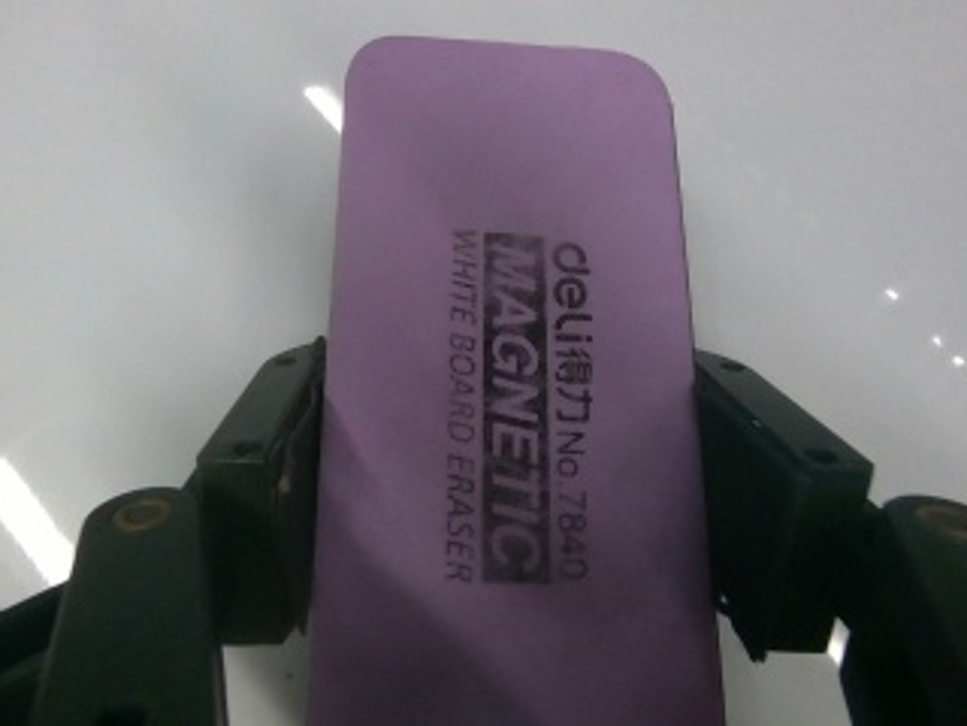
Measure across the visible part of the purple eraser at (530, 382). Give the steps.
Physical size ~ 4.4 cm
Edges: (327, 382), (690, 382)
Apparent size = 690 - 327 = 363 px
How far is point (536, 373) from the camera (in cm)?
7.9
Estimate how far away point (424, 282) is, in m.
0.080
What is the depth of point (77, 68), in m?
0.128
